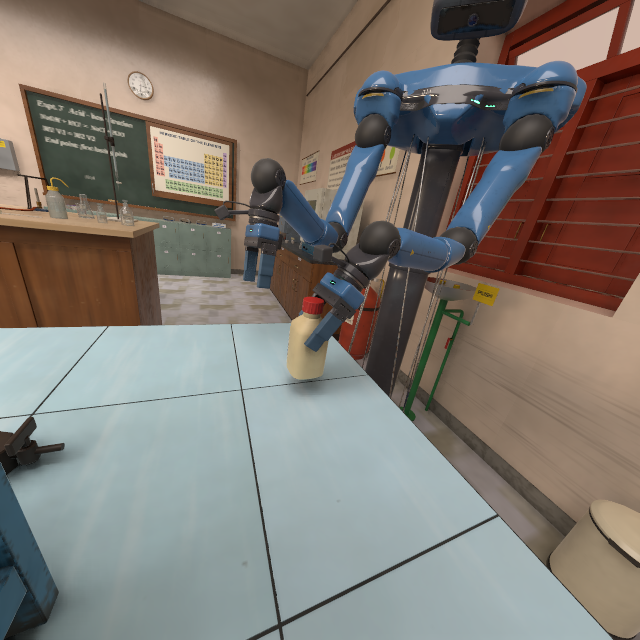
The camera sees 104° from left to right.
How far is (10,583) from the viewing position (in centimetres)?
16.5

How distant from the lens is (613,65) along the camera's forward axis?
3.856 ft

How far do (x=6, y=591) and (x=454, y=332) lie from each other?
6.007 feet

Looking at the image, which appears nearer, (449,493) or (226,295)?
(449,493)

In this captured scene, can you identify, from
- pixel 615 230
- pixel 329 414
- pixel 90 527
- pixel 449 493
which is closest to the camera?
pixel 90 527

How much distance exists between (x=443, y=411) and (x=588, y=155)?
167.3 cm

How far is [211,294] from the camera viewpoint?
3618 mm

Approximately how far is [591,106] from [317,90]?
3.764 meters

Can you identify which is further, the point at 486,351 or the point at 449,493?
the point at 486,351

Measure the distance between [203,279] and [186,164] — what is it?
1.826 meters

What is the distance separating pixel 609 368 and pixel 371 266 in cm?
128.9

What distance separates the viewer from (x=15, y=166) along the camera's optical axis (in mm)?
3321

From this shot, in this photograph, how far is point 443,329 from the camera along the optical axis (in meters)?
1.769

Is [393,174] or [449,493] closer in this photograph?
[449,493]

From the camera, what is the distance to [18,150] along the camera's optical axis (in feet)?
10.913

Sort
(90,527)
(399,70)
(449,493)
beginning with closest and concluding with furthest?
(90,527) → (449,493) → (399,70)

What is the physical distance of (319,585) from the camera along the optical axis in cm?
24.4

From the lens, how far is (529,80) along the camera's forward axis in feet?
2.040

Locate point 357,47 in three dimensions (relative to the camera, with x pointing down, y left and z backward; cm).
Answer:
(-301.8, -41.5, -275.2)

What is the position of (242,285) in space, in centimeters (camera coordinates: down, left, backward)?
(-59.5, 133.6, -428.4)

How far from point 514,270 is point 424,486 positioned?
1716mm

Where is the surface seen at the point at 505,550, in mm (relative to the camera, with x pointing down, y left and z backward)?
(275, -221, -297)

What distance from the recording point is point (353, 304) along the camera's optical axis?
44.1 centimetres
